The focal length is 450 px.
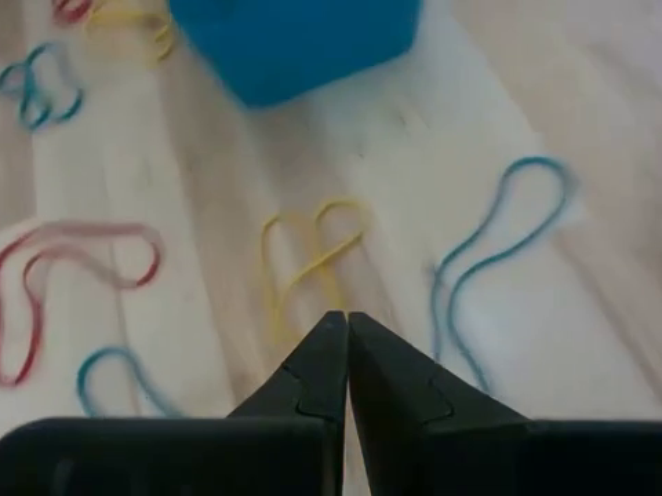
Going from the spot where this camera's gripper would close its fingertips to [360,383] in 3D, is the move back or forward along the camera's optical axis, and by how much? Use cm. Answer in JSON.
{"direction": "back", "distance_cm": 2.0}

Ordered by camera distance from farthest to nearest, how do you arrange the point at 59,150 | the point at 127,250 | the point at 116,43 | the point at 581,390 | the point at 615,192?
the point at 116,43 > the point at 59,150 > the point at 127,250 > the point at 615,192 > the point at 581,390

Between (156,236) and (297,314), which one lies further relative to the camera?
(156,236)

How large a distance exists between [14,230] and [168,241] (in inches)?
3.96

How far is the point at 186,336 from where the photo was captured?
0.21 meters

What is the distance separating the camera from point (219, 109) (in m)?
0.26

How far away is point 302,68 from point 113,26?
165 millimetres

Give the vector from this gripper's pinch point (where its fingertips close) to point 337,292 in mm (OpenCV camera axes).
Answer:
(-2, 1, 97)

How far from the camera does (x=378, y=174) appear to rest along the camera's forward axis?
226mm

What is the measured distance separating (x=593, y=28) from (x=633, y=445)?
26.5 centimetres

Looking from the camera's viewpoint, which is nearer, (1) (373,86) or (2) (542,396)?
(2) (542,396)

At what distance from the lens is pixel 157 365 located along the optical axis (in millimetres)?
206

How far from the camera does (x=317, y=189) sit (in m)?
0.23

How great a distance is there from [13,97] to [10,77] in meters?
0.02

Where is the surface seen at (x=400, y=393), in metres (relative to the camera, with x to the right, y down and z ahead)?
(0.010, 0.022, 0.067)

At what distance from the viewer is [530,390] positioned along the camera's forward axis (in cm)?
18.0

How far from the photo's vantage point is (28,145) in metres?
0.27

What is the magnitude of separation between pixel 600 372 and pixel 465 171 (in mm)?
103

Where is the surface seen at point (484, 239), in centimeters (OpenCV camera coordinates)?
(6.9, -0.4, 20.6)

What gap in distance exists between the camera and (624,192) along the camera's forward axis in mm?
205

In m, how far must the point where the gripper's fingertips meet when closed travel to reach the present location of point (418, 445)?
0.05

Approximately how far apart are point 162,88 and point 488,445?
0.930 feet

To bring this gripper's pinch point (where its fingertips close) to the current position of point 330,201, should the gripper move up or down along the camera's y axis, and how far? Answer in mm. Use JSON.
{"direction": "up", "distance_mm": 42}

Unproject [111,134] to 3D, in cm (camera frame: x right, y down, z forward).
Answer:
(-13.3, -6.9, 26.4)

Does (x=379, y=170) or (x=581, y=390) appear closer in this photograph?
(x=581, y=390)

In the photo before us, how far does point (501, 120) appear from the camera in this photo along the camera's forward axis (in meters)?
0.23

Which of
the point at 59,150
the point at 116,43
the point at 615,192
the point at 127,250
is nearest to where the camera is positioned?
the point at 615,192
